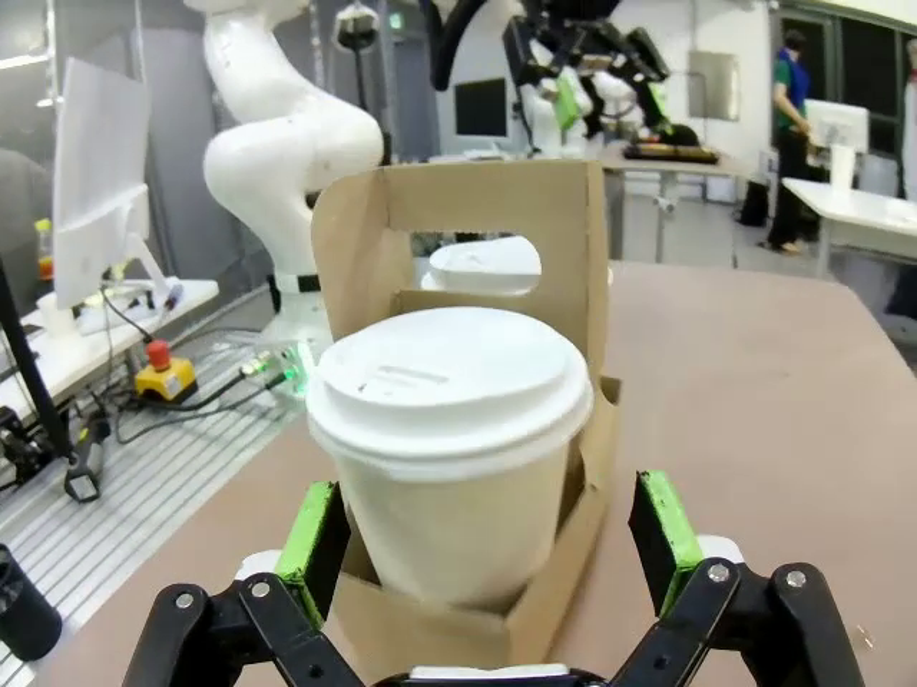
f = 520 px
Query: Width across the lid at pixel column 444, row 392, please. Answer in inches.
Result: Around 3.2 in.
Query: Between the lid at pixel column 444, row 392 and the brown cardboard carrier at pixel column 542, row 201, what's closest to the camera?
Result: The lid.
